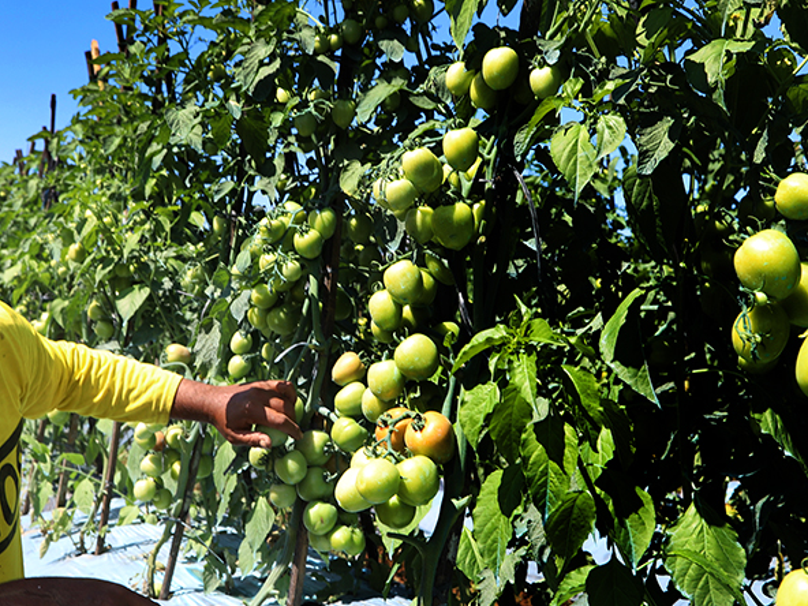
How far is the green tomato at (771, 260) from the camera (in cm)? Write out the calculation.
Opposite edges: (777, 230), (777, 300)
Physical span ~ 7.6 cm
Span in pixels = 300 - 230 = 70 px
Focal length ~ 790 px
Distance = focal length * physical span / span in pixels = 790 * 7.6 / 70 = 85.8 cm
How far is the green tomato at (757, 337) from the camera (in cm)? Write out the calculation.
Opposite edges: (760, 304), (760, 363)
Physical span ~ 7.1 cm
Span in pixels = 363 - 304 = 59 px
Distance = focal length * physical span / span in pixels = 790 * 7.1 / 59 = 95.1 cm
